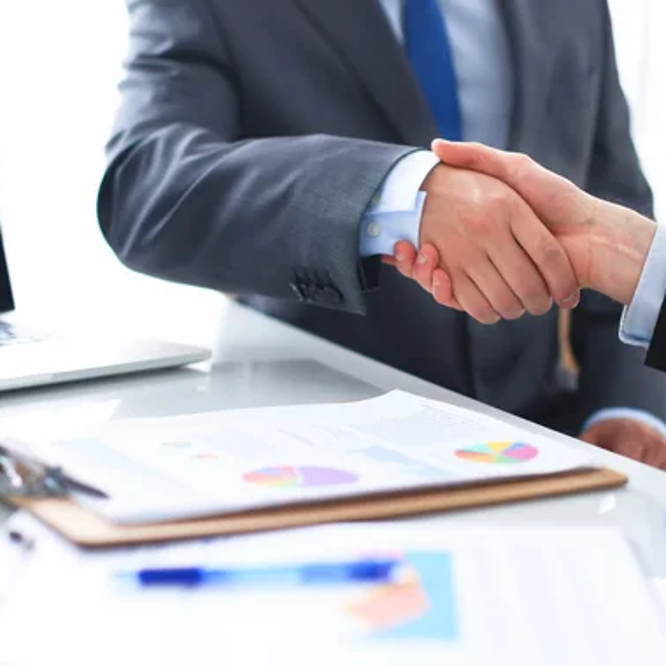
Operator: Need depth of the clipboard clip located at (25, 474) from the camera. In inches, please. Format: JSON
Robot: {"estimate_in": 35.7}
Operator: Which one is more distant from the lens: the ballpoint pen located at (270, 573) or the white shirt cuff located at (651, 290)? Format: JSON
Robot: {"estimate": "white shirt cuff"}
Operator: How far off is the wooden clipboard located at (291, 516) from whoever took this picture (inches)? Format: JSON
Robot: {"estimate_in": 33.8}
